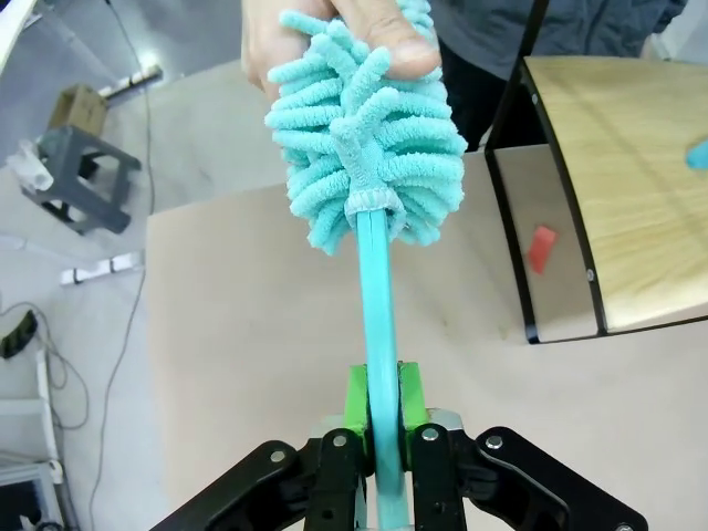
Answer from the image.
Operator: Along the viewing direction, how far away is the surface at x=262, y=271? No need to be exact.
Robot: 41 centimetres
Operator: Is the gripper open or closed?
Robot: Closed around a handle.
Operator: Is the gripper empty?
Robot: No, it is holding the handle of a teal duster.
Operator: Does the teal duster at x=365, y=145 or the surface at x=195, y=206 sit farther from the camera?
Robot: the surface at x=195, y=206
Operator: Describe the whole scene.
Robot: A black gripper with green tips holds a teal duster by its handle, while a person's hand touches the fluffy head. Below is a plain beige surface, with a black-framed piece with a light wood-look top on the right. On the left, a grey stool with a cardboard box on it stands on a pale floor with cables running across it.
Operator: Distance of the surface at x=106, y=112 from the lens? No need to be exact.
Robot: 161 centimetres
Operator: the depth at the surface at x=104, y=259? No need to be exact.
Robot: 143 centimetres
